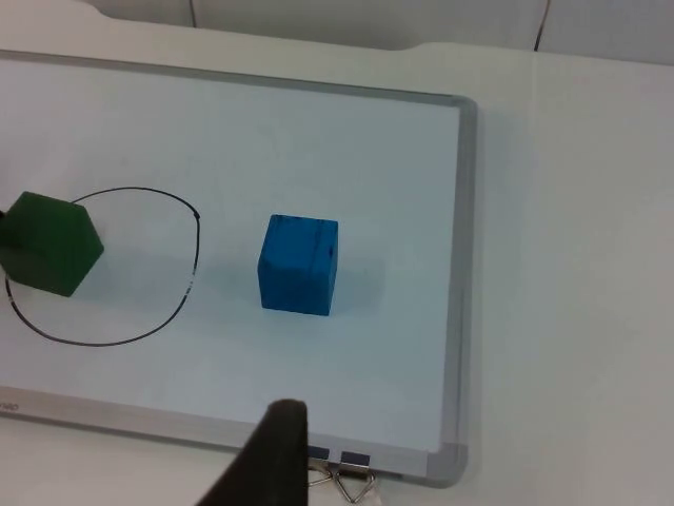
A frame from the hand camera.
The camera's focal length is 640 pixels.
Quick one: depth of the spot at pixel [165, 348]? The camera sees the spot at pixel [165, 348] at a depth of 45.2 cm.
Which one is closer to the lens, the spot at pixel [472, 408] or the spot at pixel [515, 32], in this image? The spot at pixel [472, 408] and the spot at pixel [515, 32] differ in depth, and the closer of them is the spot at pixel [472, 408].
What is the depth value of the spot at pixel [568, 393]? The spot at pixel [568, 393] has a depth from the camera of 43.6 cm.
